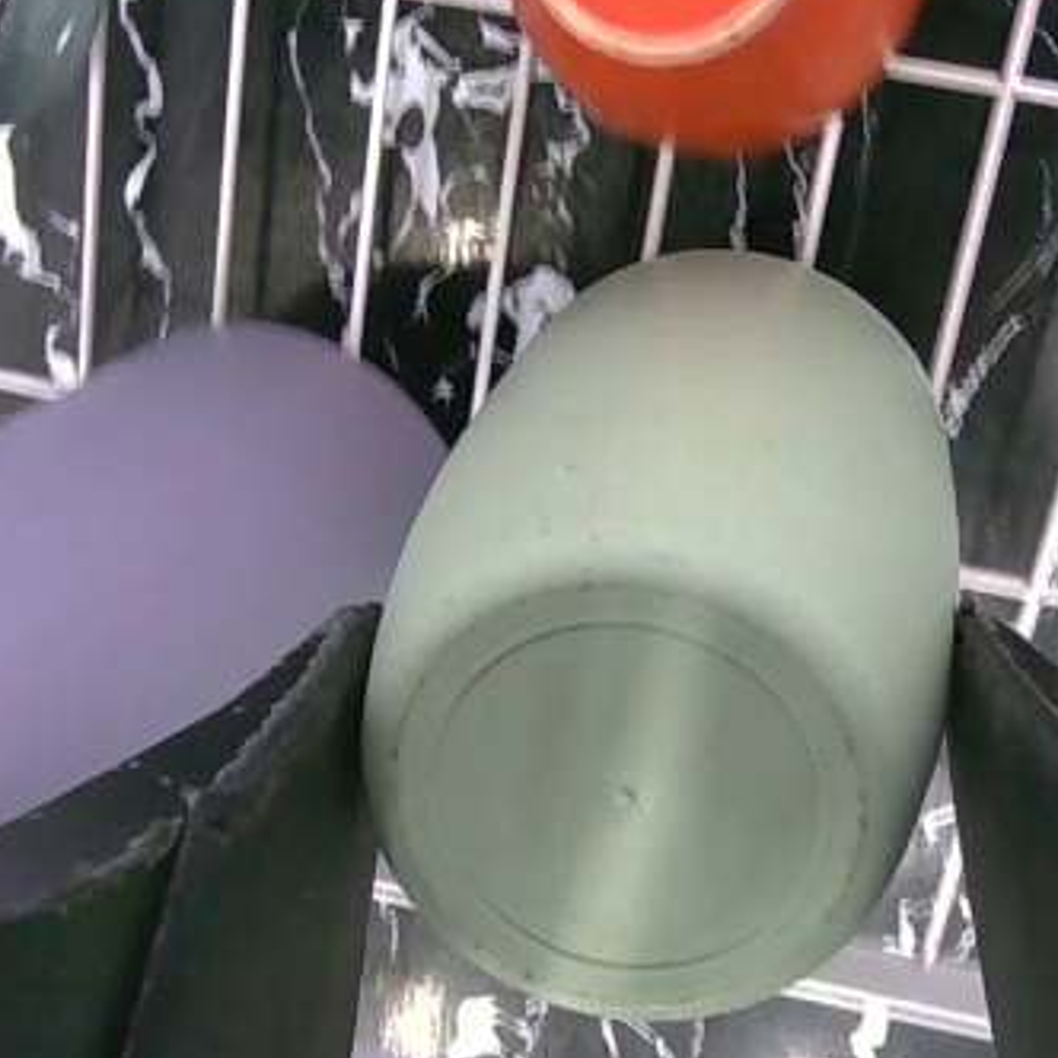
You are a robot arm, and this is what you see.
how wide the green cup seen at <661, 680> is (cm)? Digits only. 5.5
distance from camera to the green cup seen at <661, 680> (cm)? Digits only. 11.0
